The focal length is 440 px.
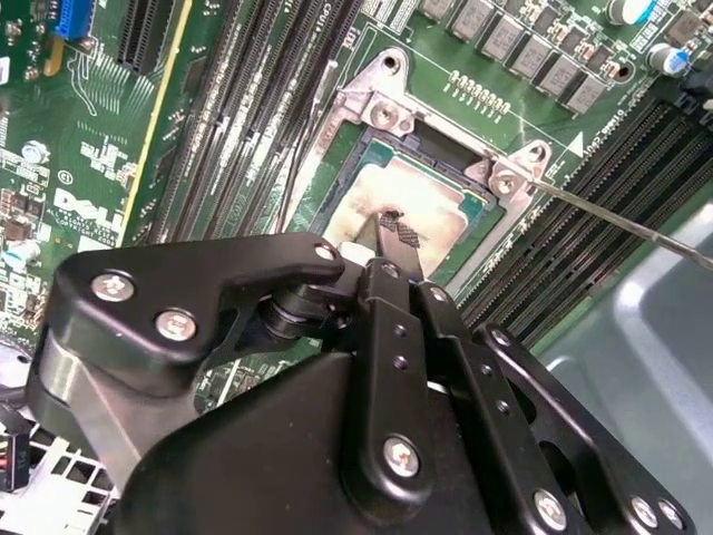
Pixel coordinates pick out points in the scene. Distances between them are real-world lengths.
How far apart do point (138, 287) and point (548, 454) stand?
0.097 metres

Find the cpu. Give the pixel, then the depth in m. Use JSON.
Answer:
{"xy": [429, 201], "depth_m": 0.148}

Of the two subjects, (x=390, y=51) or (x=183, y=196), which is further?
(x=183, y=196)

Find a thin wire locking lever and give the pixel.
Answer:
(622, 221)

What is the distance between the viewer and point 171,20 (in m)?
0.126

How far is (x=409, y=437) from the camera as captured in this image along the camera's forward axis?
0.223ft

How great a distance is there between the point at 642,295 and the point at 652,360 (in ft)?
0.090

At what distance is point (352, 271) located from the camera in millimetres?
129

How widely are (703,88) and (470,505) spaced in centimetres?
12.2

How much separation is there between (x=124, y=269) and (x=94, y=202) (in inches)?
4.07

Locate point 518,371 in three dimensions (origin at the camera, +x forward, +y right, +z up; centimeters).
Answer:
(11.2, 4.2, -2.7)

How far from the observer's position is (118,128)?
14.5 cm

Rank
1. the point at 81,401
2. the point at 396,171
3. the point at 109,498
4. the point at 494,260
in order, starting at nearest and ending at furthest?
1. the point at 81,401
2. the point at 396,171
3. the point at 494,260
4. the point at 109,498

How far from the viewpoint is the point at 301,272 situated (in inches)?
4.16

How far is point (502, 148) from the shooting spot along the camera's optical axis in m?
0.144

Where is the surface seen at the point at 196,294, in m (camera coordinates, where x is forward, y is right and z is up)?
(0.080, -0.029, -0.006)

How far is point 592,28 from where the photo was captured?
4.88 inches

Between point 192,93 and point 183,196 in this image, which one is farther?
point 183,196

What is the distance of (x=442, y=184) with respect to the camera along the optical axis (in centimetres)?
14.5
